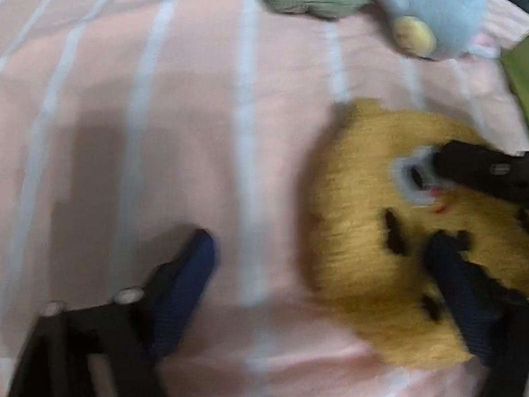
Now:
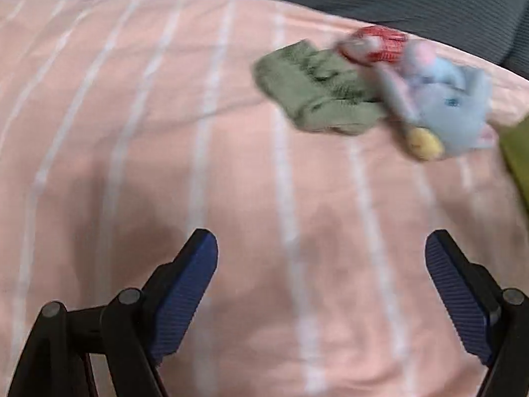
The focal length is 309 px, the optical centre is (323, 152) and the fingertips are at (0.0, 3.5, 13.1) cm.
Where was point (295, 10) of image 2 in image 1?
out of view
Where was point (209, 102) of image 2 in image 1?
out of view
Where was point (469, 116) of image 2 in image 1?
[464, 4]
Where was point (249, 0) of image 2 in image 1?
out of view
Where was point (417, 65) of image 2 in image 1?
out of view
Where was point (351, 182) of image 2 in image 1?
[325, 63]
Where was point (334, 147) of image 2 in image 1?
[308, 30]
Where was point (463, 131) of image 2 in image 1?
[457, 20]
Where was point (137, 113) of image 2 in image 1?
out of view
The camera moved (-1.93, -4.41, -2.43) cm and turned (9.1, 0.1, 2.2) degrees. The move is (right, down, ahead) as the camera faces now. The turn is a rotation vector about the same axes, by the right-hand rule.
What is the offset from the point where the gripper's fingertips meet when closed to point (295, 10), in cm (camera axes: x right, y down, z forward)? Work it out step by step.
Same point in image 1: out of view, so can't triangulate
Estimated depth: about 30.9 cm
Right of the camera: about -3.1 cm
Down from the camera: about -15.3 cm
Offset = (right, down, depth) - fingertips = (-3.1, -15.3, 30.9) - (0.0, 3.5, 13.1) = (-3.1, -18.8, 17.8) cm
Between the fingers? no
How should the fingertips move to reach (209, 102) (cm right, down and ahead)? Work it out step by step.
Same point in image 1: out of view, so can't triangulate
Estimated depth: about 21.0 cm
Right of the camera: about -8.2 cm
Down from the camera: about -3.6 cm
Offset = (right, down, depth) - fingertips = (-8.2, -3.6, 21.0) - (0.0, 3.5, 13.1) = (-8.2, -7.1, 7.9) cm
Between the fingers? no
